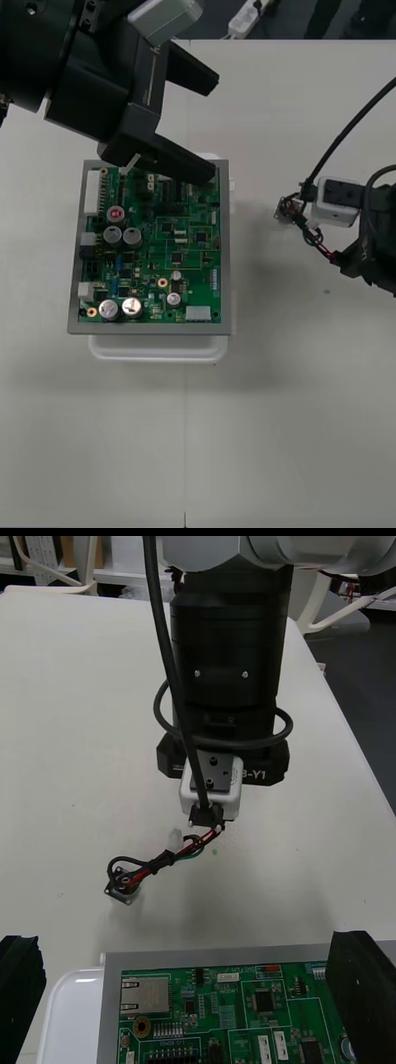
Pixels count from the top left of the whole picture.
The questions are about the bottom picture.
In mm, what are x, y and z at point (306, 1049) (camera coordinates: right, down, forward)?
(60, 135, 172)

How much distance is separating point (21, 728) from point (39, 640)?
249 millimetres

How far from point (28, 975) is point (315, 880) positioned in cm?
38.1

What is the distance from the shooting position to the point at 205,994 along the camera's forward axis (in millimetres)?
182

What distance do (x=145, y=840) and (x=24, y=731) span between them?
259 millimetres

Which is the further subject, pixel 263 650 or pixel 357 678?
pixel 357 678

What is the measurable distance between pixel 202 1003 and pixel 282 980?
0.161ft

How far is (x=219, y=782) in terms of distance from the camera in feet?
0.73

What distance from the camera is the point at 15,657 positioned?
1.945ft

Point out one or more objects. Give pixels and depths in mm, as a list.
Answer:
- round metal socket (123,886): 356 mm

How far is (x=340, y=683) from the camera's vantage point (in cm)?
217.2

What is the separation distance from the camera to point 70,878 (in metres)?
0.38

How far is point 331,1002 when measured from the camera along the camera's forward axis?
187mm

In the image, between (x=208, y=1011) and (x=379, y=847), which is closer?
(x=208, y=1011)

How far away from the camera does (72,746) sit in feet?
1.58

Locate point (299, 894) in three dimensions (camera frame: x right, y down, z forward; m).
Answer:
(0.130, 0.119, 0.401)

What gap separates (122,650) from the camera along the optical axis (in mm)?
640

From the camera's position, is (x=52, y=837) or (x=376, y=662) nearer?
(x=52, y=837)
